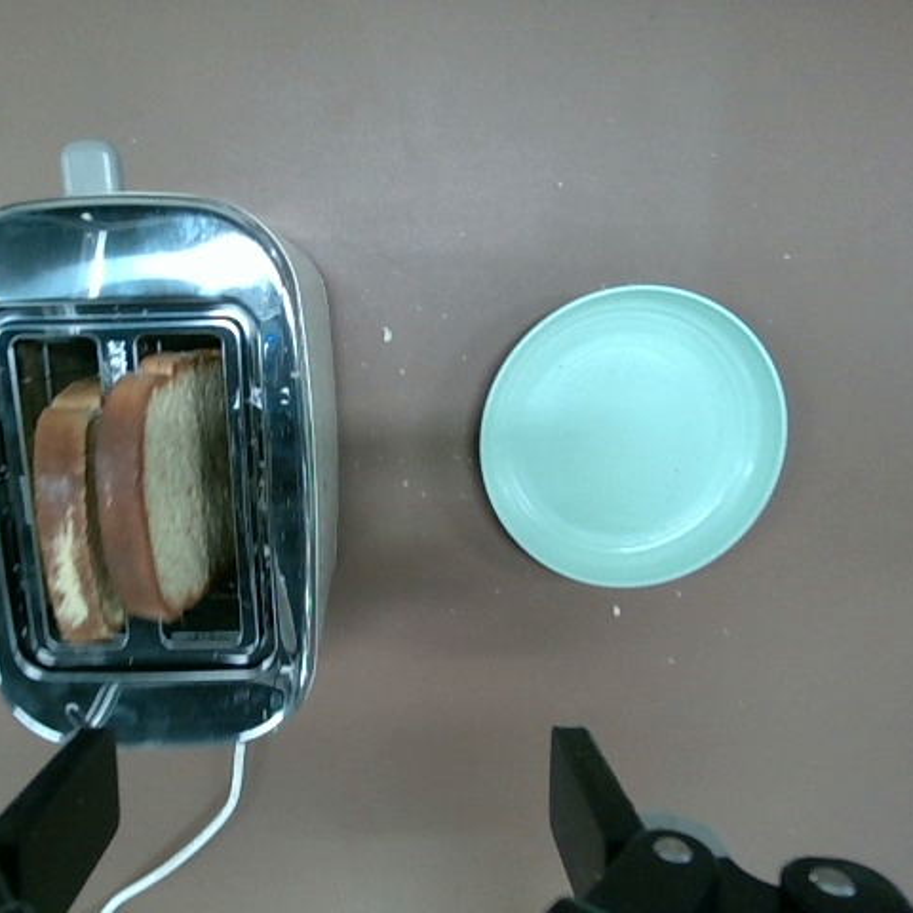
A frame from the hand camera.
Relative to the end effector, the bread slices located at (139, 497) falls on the left.
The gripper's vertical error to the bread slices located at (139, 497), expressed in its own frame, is 4 cm up.
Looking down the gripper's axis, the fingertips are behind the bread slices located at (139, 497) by 11 cm.
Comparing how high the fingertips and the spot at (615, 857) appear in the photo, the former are higher.
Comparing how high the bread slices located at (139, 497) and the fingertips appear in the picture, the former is higher.
